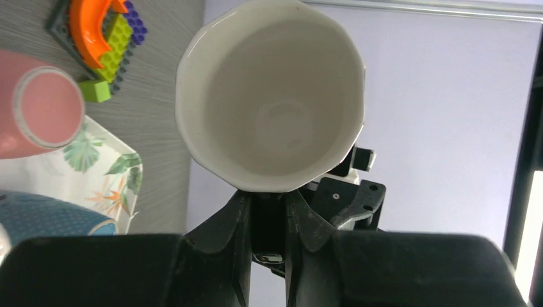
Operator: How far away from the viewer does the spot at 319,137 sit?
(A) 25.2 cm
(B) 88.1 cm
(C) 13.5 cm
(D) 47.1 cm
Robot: C
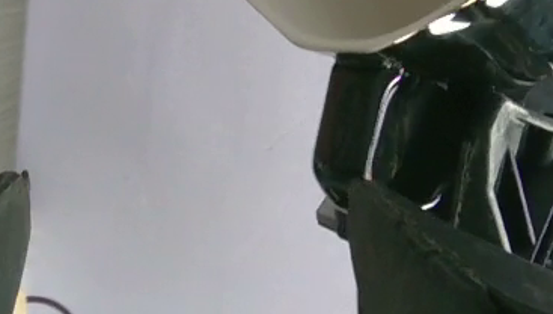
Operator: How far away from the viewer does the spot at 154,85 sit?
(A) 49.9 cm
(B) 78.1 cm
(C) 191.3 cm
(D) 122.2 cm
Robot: B
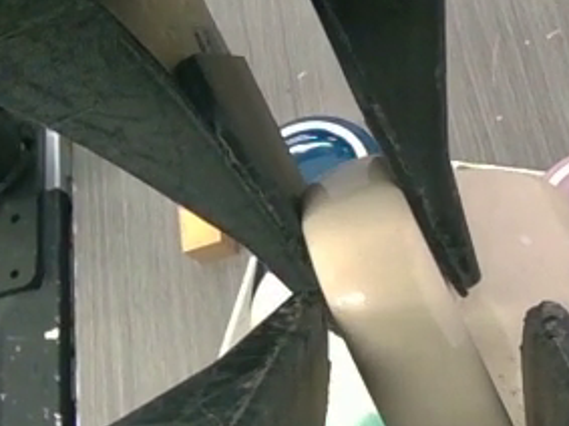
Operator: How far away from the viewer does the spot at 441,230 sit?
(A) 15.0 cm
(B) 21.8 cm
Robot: A
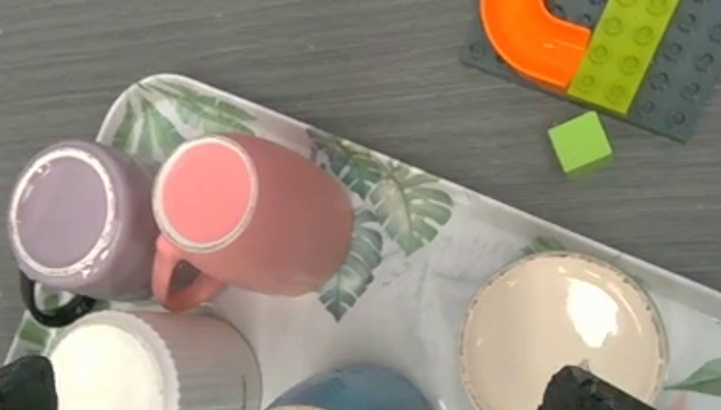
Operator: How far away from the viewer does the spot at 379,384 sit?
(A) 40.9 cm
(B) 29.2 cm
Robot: A
